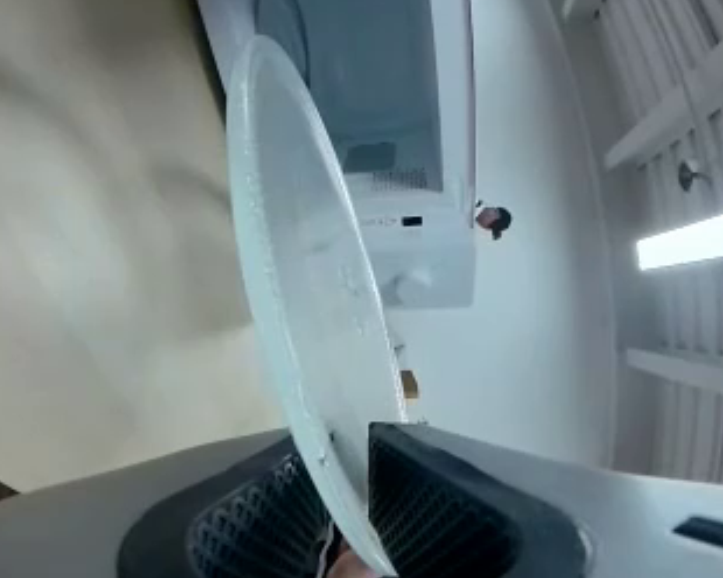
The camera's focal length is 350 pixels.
Query: So how far away from us is pixel (50, 117) in this picture, in feet? Just the number.
Result: 0.5
Query: Estimate the camera's range to pixel (570, 92). In feet, please. Just the number.
Result: 9.0
Query: How far from the camera would you say pixel (644, 353) is, in feet? Just the number.
Result: 7.8
Query: If I'm looking through this camera, how far away is pixel (507, 168), in feet? Just the number.
Result: 9.3
Query: Which has the larger depth value, pixel (476, 395) or pixel (208, 213)?
Result: pixel (476, 395)
Query: Tell me how far into the scene pixel (399, 120) sits, measured from the camera. In feet, please. Just the number.
Result: 1.8
